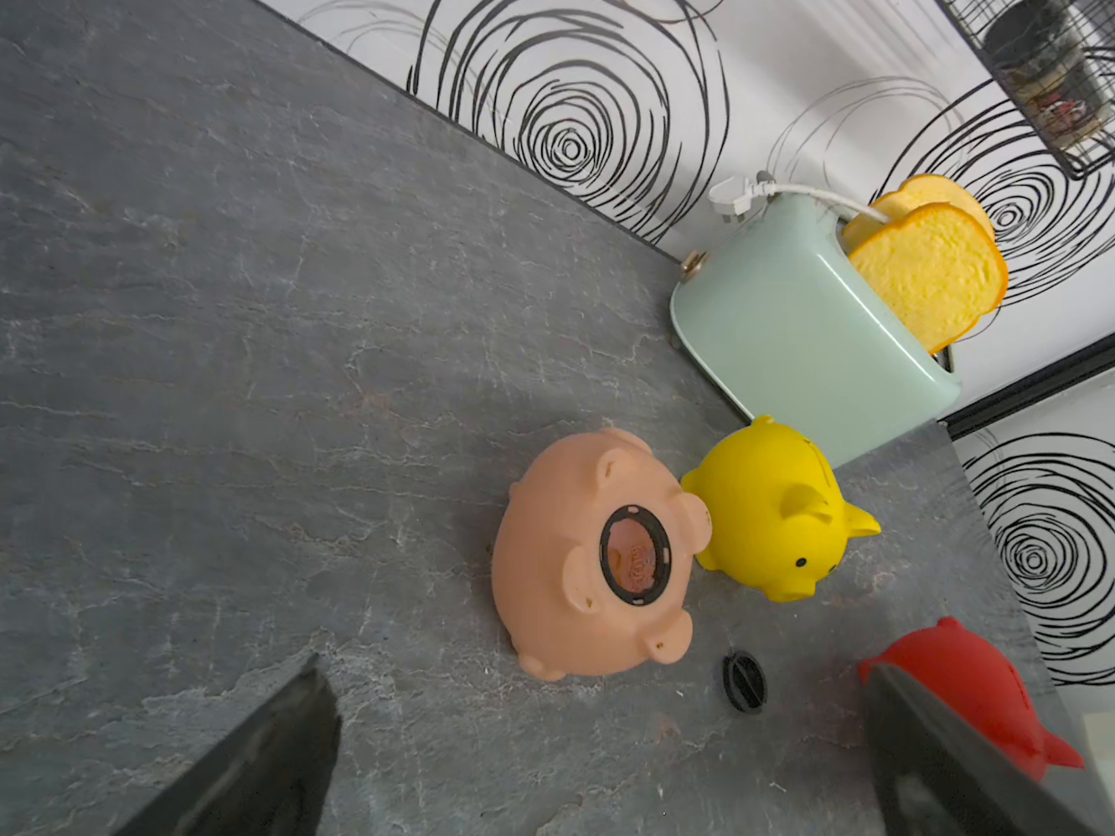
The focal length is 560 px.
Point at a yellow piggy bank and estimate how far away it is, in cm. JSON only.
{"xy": [766, 487], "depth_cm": 38.6}
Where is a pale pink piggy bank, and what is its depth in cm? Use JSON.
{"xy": [604, 528], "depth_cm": 26.7}
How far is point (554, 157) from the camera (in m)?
0.592
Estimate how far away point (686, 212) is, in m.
0.644
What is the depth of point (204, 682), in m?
0.230
